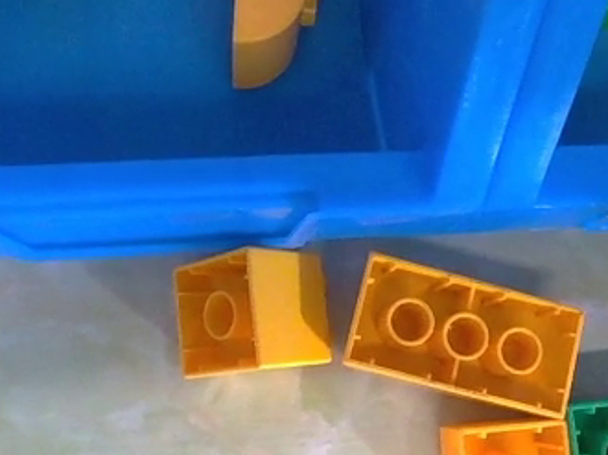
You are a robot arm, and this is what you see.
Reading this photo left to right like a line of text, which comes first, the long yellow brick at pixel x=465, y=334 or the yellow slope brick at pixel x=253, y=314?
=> the yellow slope brick
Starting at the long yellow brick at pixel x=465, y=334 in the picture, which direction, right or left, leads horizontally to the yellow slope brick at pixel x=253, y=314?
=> left
